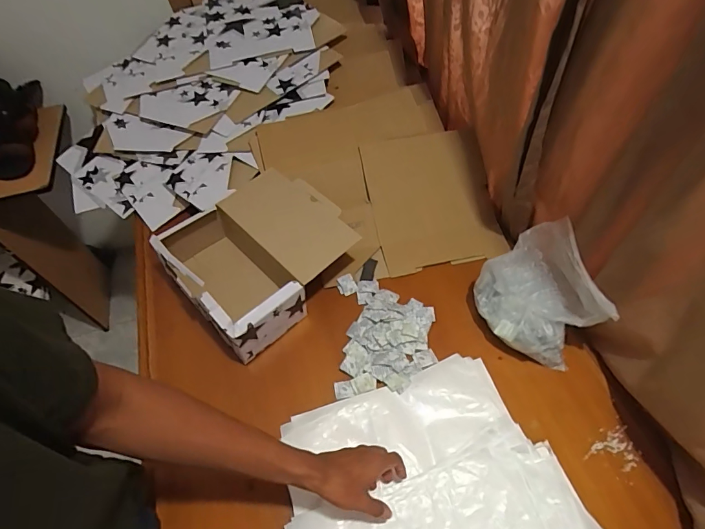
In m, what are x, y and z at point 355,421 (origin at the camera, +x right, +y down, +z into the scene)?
(0.005, 0.257, 0.655)

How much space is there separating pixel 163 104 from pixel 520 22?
0.868 metres

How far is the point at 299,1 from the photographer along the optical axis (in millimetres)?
1178

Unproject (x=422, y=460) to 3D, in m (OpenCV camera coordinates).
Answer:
(0.107, 0.299, 0.612)

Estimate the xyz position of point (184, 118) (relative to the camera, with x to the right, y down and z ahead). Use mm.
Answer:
(-420, -364, 1001)

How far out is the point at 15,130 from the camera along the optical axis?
3.683 feet

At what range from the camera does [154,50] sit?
1144 millimetres

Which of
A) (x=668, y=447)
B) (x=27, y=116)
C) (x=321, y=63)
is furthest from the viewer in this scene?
(x=27, y=116)

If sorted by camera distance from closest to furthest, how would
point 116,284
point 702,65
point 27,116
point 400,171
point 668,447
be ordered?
1. point 702,65
2. point 668,447
3. point 400,171
4. point 27,116
5. point 116,284

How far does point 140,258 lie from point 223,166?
277 millimetres

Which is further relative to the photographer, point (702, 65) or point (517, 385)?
point (517, 385)

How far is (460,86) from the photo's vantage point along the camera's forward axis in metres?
0.886

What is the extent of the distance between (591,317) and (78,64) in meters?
1.448

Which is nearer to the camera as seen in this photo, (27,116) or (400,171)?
(400,171)

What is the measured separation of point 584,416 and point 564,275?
0.235 meters

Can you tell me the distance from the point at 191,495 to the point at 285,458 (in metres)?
0.252

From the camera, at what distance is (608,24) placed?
19.95 inches

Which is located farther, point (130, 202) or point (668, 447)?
point (130, 202)

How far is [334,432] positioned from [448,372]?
221 mm

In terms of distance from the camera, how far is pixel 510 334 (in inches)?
27.25

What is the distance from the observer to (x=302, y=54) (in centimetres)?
106.3

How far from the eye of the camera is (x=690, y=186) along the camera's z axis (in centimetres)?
45.2

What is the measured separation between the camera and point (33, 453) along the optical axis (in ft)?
0.870
